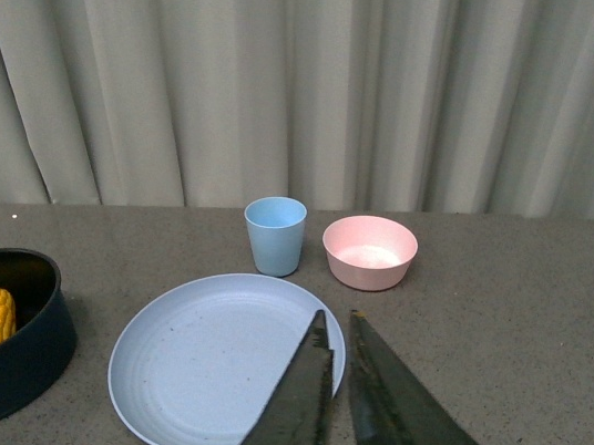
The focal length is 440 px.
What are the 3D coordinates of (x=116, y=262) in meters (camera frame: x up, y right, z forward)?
(-0.055, -0.246, 0.598)

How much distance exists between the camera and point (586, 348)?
18.47 inches

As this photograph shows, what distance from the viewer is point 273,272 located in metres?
0.567

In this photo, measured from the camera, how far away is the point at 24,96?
0.623 m

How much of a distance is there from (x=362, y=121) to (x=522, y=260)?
0.307m

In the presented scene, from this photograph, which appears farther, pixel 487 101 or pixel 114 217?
pixel 114 217

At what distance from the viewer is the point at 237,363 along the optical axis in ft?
1.443

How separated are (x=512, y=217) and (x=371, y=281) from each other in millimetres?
323

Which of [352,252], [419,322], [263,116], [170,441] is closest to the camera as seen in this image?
[170,441]

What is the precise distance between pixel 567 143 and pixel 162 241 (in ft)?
2.022

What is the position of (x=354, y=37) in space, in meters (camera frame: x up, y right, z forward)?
(0.254, 0.078, 0.602)

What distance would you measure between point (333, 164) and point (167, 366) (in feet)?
1.316

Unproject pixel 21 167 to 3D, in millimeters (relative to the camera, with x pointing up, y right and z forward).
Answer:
(89, -445, 701)

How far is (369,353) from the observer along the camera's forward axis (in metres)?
0.083

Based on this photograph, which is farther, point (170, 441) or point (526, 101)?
point (526, 101)

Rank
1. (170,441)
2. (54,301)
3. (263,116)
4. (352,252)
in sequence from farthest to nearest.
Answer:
1. (263,116)
2. (352,252)
3. (54,301)
4. (170,441)

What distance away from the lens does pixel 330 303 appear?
52.9 centimetres

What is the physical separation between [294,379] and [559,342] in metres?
0.500

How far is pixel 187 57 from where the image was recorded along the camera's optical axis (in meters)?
0.620

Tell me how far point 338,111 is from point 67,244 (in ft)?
1.454

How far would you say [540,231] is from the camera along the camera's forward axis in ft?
2.217

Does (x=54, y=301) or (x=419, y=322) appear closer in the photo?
(x=54, y=301)

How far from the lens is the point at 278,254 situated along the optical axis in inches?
21.45
